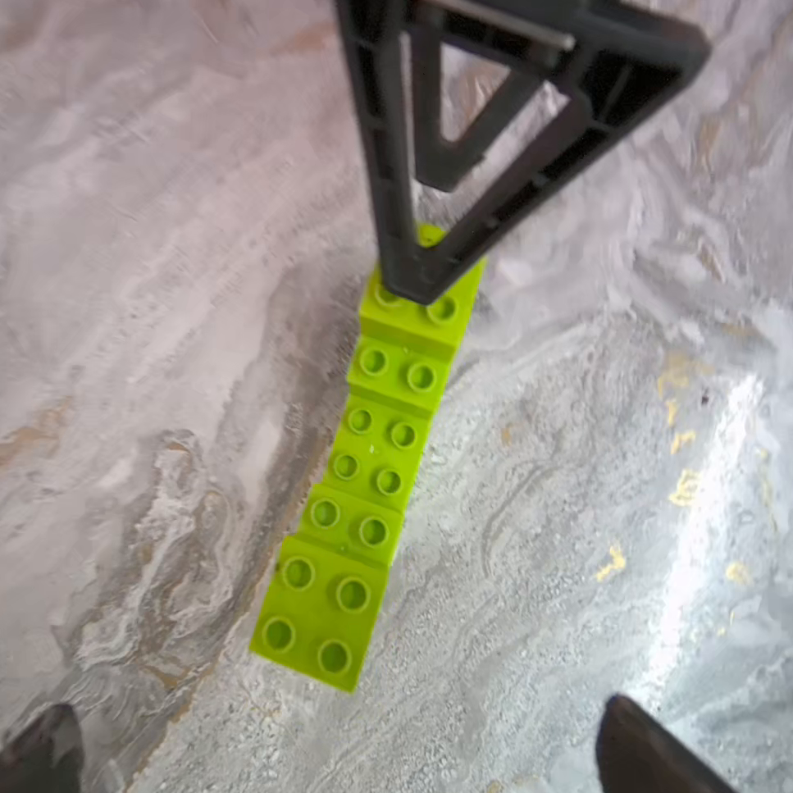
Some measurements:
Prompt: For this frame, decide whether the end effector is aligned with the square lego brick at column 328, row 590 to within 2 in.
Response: yes

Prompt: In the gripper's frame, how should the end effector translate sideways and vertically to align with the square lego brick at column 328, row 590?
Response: left 0.2 in / down 1.0 in

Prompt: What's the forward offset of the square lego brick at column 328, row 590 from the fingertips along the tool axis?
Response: 2.3 in

